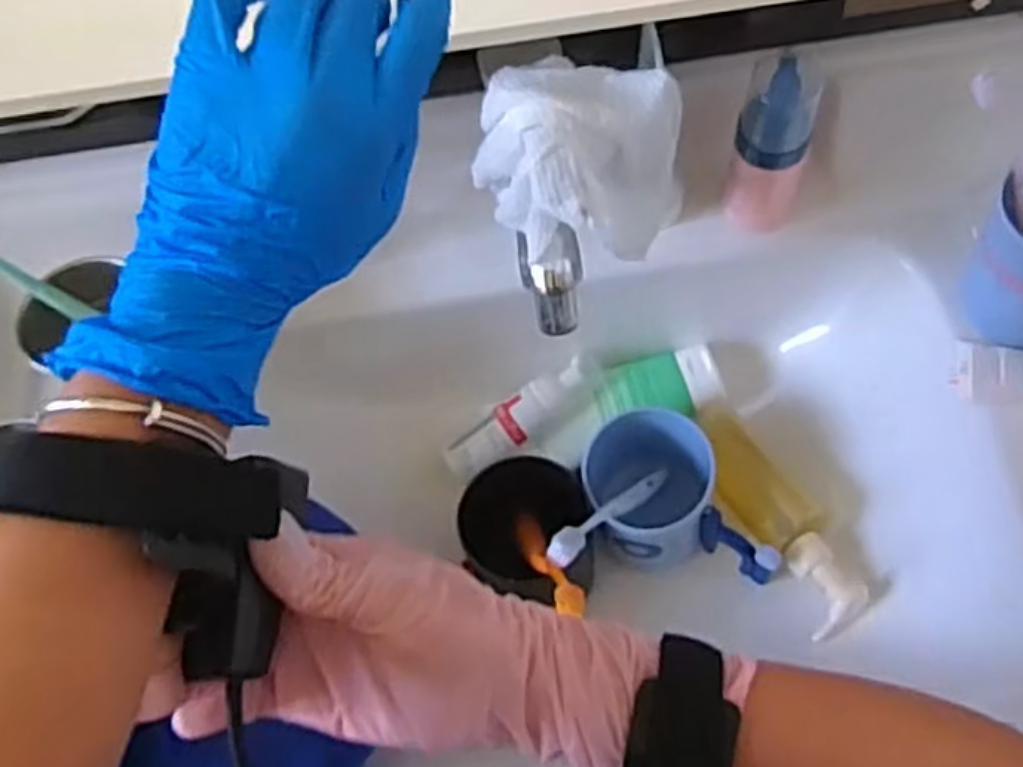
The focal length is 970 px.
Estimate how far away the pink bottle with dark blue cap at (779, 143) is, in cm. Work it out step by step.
Endpoints: (791, 53), (755, 230)
Actual size ≈ 11.7 cm
Size in the image = √((791 − 755)² + (230 − 53)²) = 181 px
Depth = focal length × actual size ÷ size in the image = 970 × 11.7 ÷ 181 = 62.7 cm
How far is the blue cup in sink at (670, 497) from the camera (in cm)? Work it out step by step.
Endpoints: (655, 409), (655, 564)
Actual size ≈ 10.7 cm
Size in the image = 564 − 409 = 155 px
Depth = focal length × actual size ÷ size in the image = 970 × 10.7 ÷ 155 = 67.0 cm
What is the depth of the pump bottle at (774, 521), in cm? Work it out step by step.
Endpoints: (699, 410), (856, 619)
Actual size ≈ 17.7 cm
Size in the image = √((856 − 699)² + (619 − 410)²) = 261 px
Depth = focal length × actual size ÷ size in the image = 970 × 17.7 ÷ 261 = 65.8 cm
